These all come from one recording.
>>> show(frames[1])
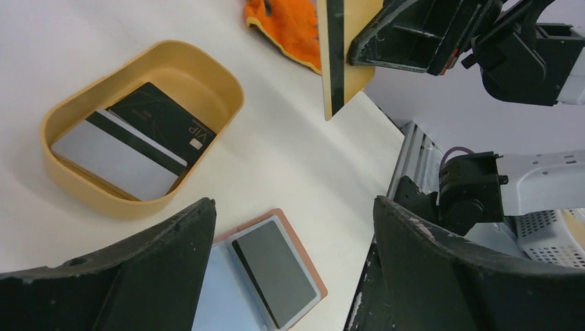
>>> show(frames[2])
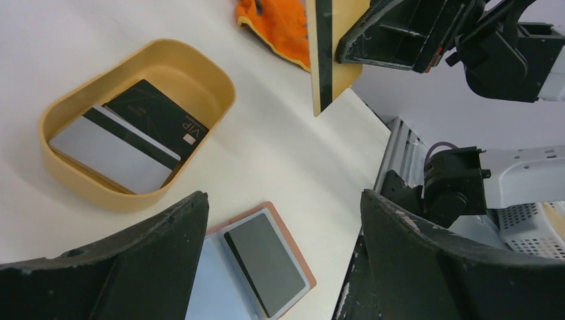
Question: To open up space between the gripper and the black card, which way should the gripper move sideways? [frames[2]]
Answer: right

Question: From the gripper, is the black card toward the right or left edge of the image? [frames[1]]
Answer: left

